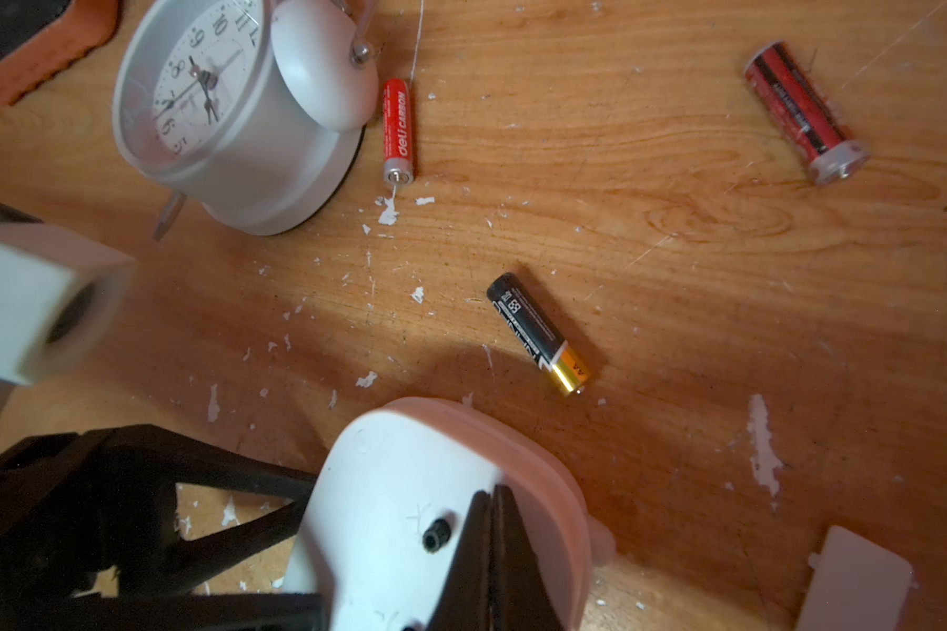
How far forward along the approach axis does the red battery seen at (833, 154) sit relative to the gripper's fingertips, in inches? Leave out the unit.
2.2
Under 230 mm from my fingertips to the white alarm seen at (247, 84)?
yes
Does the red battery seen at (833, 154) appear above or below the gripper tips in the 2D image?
above
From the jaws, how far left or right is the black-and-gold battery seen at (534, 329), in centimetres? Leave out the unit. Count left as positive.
-1.4
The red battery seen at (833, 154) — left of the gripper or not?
no
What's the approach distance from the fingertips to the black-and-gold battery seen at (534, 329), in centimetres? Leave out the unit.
5.0
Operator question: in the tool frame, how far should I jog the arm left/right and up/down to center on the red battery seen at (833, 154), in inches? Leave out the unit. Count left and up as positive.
(-4.1, 3.1)
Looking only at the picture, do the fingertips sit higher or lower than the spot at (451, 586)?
higher
